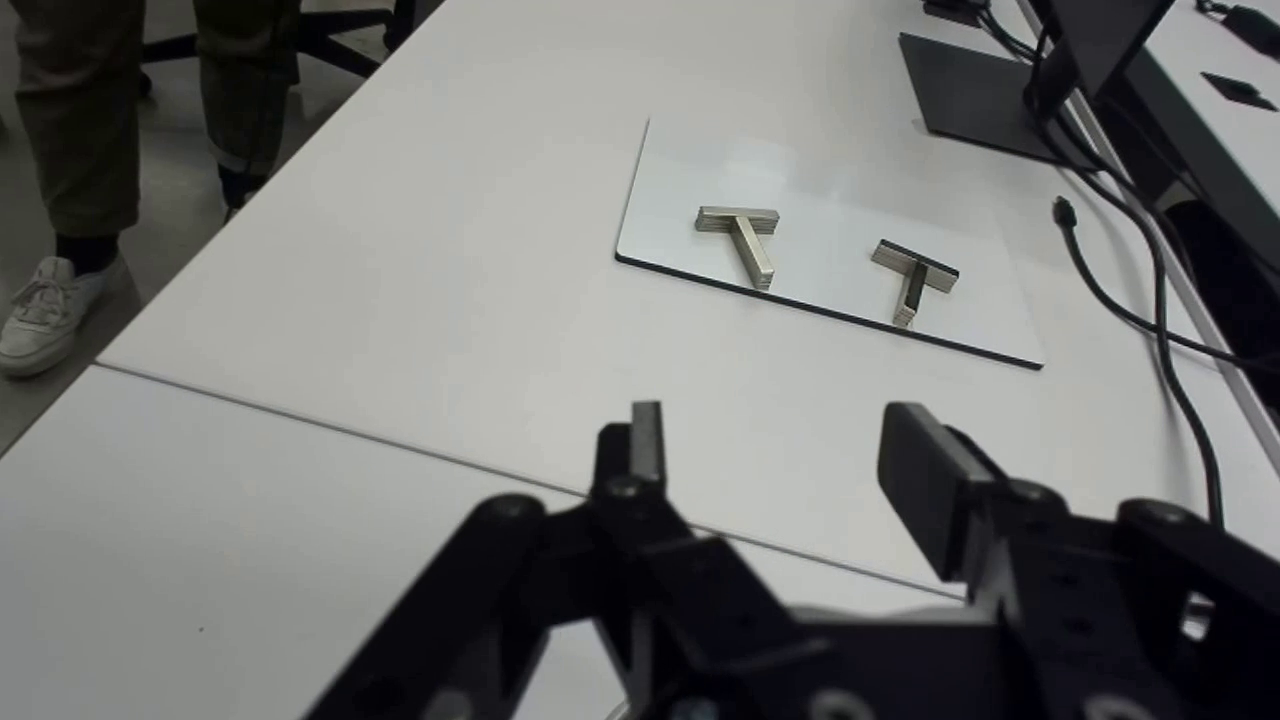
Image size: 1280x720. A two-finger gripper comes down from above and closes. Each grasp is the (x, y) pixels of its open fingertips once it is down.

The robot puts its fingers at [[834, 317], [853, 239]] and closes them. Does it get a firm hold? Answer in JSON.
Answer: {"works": false, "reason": "misses"}

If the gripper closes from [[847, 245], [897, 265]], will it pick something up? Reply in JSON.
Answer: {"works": false, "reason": "finger_hits_object"}

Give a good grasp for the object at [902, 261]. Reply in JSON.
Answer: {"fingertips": [[885, 286], [930, 310]]}

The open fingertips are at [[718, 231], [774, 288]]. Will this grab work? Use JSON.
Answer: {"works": false, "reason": "too_narrow"}

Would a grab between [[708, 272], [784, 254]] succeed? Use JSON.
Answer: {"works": true}

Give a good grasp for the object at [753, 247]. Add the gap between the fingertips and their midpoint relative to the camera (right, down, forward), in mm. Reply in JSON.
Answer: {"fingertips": [[710, 245], [778, 263]], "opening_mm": 46, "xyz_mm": [69, -70, 485]}

